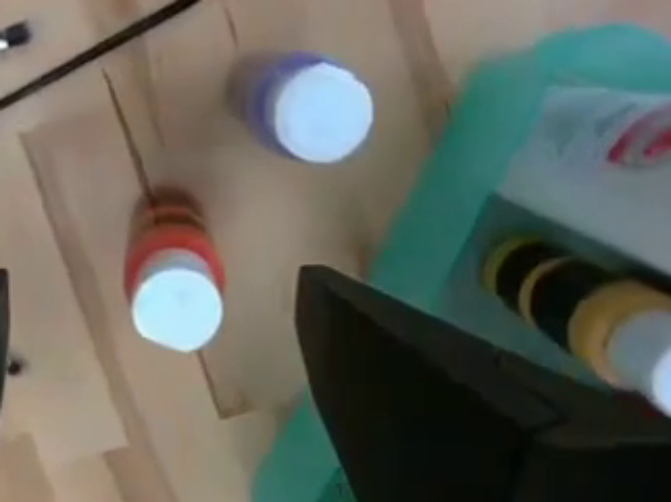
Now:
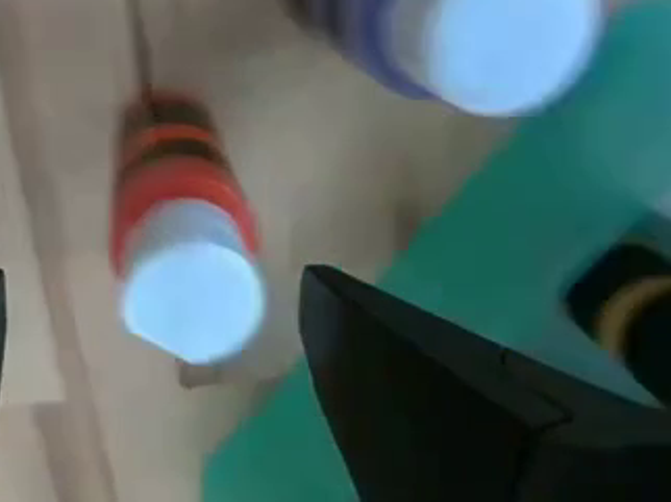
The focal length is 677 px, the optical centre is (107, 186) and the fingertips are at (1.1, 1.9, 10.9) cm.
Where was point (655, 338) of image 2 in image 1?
[548, 301]
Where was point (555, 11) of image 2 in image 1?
[346, 97]
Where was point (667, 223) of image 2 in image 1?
[542, 220]
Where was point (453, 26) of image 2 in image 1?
[291, 115]
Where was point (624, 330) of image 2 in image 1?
[530, 301]
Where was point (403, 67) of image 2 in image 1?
[281, 143]
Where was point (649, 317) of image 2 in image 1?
[541, 287]
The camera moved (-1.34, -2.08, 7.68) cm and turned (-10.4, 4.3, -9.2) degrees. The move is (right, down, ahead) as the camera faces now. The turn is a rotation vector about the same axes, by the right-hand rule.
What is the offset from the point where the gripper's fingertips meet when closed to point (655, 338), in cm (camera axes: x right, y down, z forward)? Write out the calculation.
Match in image 1: (548, 301)
Lens distortion: small
Corrected for the turn = (548, 301) rotated by (10.4, -4.3, 9.2) degrees = (458, 236)
Parallax in x = 458 − 655 = -197 px
Pixels from centre = 458 − 107 = 351 px
Depth = (focal length × move right − pixels from centre × move ahead) / parallax = (677 × (-1.34) − 351 × 7.68) / (-197) = (-907.18 − 2695.68) / (-197) = -3602.86 / (-197) = 18.3 cm
Right of the camera ≈ 15.0 cm
Down from the camera ≈ 4.2 cm
From the fingertips = (right, down, depth) − fingertips = (15.0, 4.2, 18.3) − (1.1, 1.9, 10.9) = (13.9, 2.3, 7.4) cm
Would closing now pinch that exact spot? no
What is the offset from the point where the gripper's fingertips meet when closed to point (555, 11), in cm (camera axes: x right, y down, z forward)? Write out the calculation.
Match in image 1: (346, 97)
Lens distortion: small
Corrected for the turn = (346, 97) rotated by (10.4, -4.3, 9.2) degrees = (319, 8)
Parallax in x = 319 − 555 = -236 px
Pixels from centre = 319 − 107 = 212 px
Depth = (focal length × move right − pixels from centre × move ahead) / parallax = (677 × (-1.34) − 212 × 7.68) / (-236) = (-907.18 − 1628.16) / (-236) = -2535.34 / (-236) = 10.7 cm
Right of the camera = (x − centre x) × depth / focal length = (555 − 107) × 10.7 / 677 = 7.1 cm
Down from the camera = (y − centre y) × depth / focal length = (11 − 186) × 10.7 / 677 = -2.8 cm
From the fingertips = (right, down, depth) − fingertips = (7.1, -2.8, 10.7) − (1.1, 1.9, 10.9) = (6.0, -4.7, -0.2) cm
Would closing now pinch that exact spot? no
